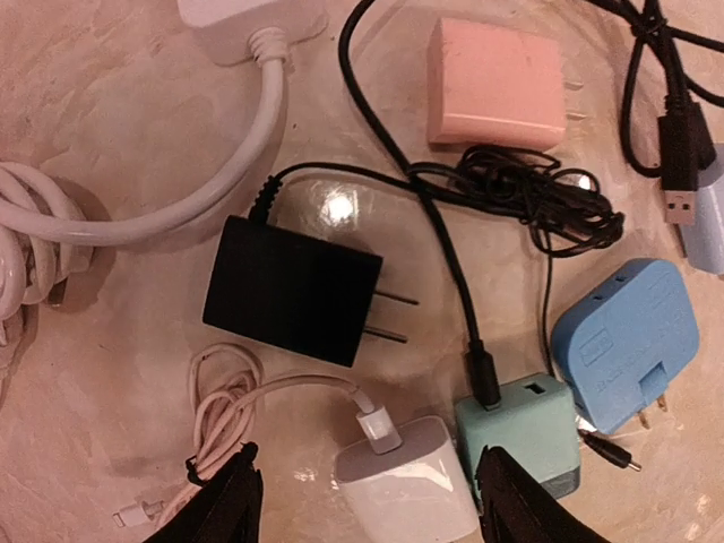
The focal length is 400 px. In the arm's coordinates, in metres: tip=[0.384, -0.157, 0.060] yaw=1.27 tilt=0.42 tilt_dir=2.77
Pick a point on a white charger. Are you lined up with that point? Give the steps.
White charger: pixel (408, 492)
Spot straight below the gripper: (364, 422)
Offset right in the image: about 0.014 m
Offset up in the image: about -0.024 m
Image right, in the arm's axes = (cos(yaw), sin(yaw)) = (cos(1.27), sin(1.27)) = (0.296, 0.955)
Image up, in the arm's axes = (-sin(yaw), cos(yaw)) = (-0.955, 0.296)
Move = offset right * image right + offset up * image up = 0.014 * (0.296, 0.955) + (-0.024) * (-0.955, 0.296) = (0.027, 0.006) m
Goal = tip + move = (0.384, -0.157) + (0.027, 0.006) = (0.411, -0.151) m
Distance to move = sqrt(0.027^2 + 0.006^2) = 0.028 m
Lined up (within 0.02 m)? 0.028 >= 0.02, so no
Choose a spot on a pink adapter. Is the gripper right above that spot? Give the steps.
Pink adapter: pixel (496, 78)
Spot straight below the gripper: (364, 422)
Offset right in the image: about 0.043 m
Offset up in the image: about 0.109 m
Image right, in the arm's axes = (cos(yaw), sin(yaw)) = (cos(1.27), sin(1.27)) = (0.296, 0.955)
Image up, in the arm's axes = (-sin(yaw), cos(yaw)) = (-0.955, 0.296)
Move = offset right * image right + offset up * image up = 0.043 * (0.296, 0.955) + 0.109 * (-0.955, 0.296) = (-0.091, 0.073) m
Goal = tip + move = (0.384, -0.157) + (-0.091, 0.073) = (0.293, -0.084) m
Distance to move = sqrt((-0.091)^2 + 0.073^2) = 0.117 m
Lined up (within 0.02 m)? 0.117 >= 0.02, so no
